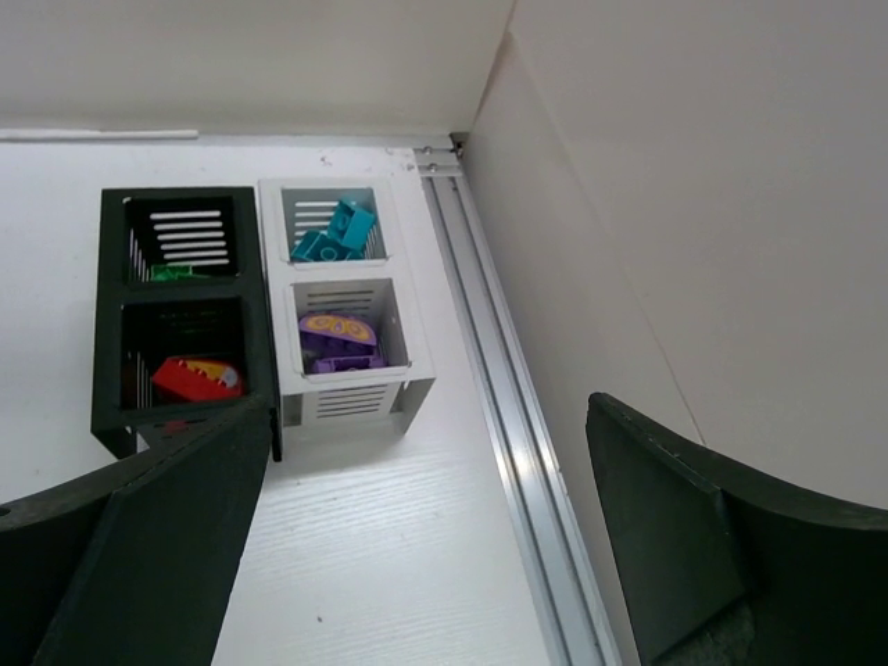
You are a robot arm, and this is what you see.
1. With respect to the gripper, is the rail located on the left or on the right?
right
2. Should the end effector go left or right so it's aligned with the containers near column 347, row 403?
left
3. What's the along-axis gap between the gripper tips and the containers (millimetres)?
154 mm
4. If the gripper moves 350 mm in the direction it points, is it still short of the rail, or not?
no
